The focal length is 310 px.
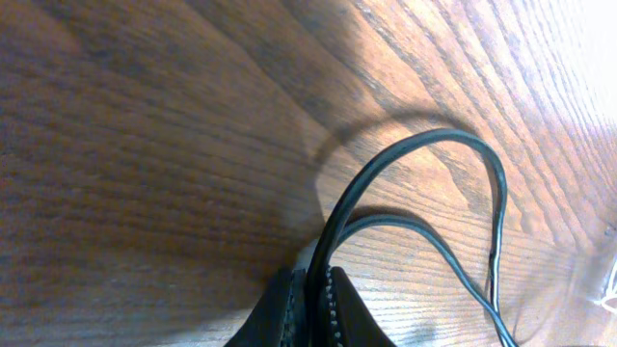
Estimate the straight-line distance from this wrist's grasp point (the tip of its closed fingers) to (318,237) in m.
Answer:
0.015

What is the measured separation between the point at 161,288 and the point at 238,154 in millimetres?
37

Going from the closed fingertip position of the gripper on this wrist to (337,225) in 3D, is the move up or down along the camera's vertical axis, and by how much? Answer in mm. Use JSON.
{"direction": "up", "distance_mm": 18}

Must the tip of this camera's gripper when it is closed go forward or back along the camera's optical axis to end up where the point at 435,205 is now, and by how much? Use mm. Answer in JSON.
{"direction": "forward", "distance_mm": 43}

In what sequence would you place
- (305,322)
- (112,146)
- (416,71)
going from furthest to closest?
(416,71), (305,322), (112,146)

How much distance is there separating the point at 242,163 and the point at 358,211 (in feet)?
0.157

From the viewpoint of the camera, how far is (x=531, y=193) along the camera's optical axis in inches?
8.10

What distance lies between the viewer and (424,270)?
0.487 feet

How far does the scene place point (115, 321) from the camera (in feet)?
0.231

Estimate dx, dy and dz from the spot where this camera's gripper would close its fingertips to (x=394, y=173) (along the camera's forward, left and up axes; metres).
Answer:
(0.020, -0.032, 0.034)

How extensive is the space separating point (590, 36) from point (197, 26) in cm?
24.0

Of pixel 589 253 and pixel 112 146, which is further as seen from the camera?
pixel 589 253

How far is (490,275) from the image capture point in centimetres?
20.1

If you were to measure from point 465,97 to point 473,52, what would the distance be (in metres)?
0.018

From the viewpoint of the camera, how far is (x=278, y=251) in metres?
0.093

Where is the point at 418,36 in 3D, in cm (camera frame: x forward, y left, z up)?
(10.3, -3.6, 4.6)

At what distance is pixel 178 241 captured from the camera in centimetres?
7.4

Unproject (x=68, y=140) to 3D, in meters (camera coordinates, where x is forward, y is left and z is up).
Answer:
(0.057, 0.044, 0.006)

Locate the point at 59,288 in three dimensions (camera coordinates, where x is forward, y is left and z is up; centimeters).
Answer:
(6.2, 5.1, -2.3)

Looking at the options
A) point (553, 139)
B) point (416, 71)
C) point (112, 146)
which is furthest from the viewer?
point (553, 139)

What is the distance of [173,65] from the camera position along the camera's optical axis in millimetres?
64

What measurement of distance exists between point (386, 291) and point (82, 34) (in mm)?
131

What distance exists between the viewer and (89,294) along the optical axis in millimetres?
66

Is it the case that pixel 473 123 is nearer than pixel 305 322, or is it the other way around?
pixel 305 322

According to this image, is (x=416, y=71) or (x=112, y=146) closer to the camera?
(x=112, y=146)

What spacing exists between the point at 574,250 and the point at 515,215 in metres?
0.206

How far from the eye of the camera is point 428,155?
0.409 ft
